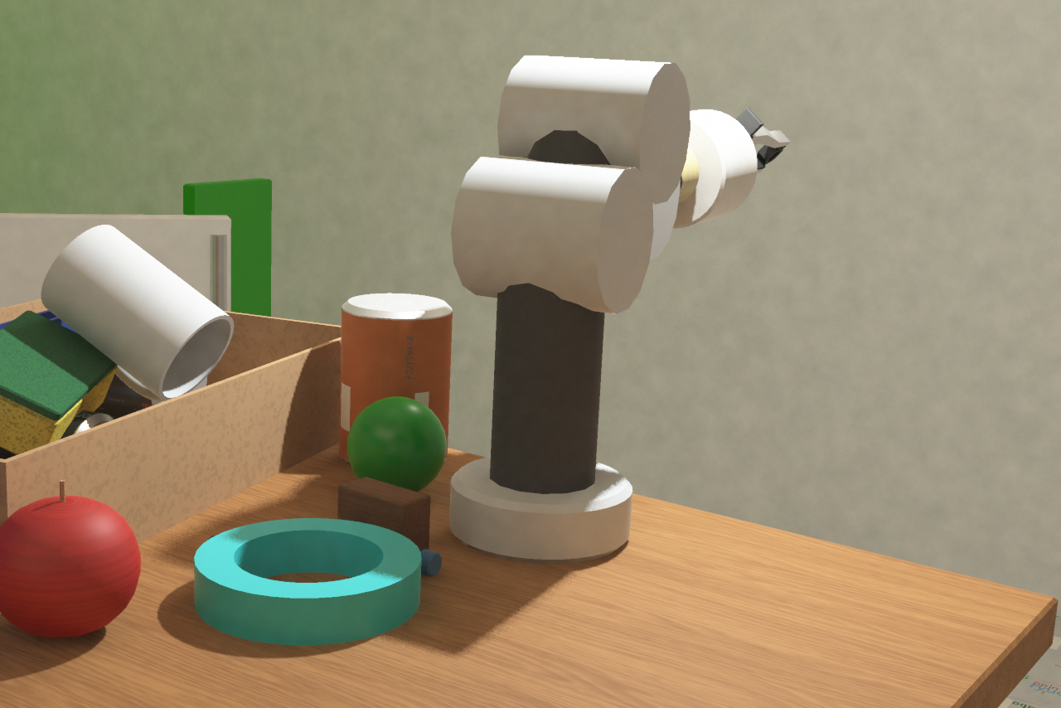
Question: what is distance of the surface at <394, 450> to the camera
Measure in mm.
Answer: approximately 880 millimetres

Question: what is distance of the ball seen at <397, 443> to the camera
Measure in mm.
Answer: approximately 880 millimetres

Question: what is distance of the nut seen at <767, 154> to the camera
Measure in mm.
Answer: approximately 1163 millimetres

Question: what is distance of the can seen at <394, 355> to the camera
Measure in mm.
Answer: approximately 937 millimetres

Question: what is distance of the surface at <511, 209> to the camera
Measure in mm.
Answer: approximately 786 millimetres

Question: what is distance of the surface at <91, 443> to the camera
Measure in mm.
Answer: approximately 760 millimetres

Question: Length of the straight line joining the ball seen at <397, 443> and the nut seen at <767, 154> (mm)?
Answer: approximately 449 millimetres

